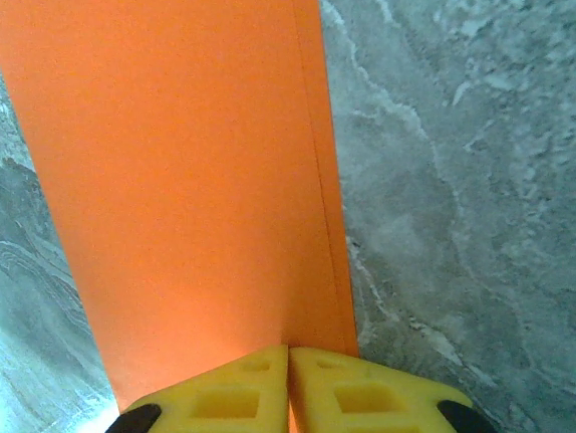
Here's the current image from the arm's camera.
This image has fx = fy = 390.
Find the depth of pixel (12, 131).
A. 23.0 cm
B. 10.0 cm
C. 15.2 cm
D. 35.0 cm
B.
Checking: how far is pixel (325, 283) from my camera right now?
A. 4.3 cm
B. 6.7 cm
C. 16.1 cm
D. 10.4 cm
B.
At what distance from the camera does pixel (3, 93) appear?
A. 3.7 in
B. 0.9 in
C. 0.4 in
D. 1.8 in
A.
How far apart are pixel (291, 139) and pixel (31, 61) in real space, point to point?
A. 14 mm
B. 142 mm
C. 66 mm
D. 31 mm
C.
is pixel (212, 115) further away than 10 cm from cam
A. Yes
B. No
B.
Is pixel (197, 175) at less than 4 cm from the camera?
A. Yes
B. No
B.
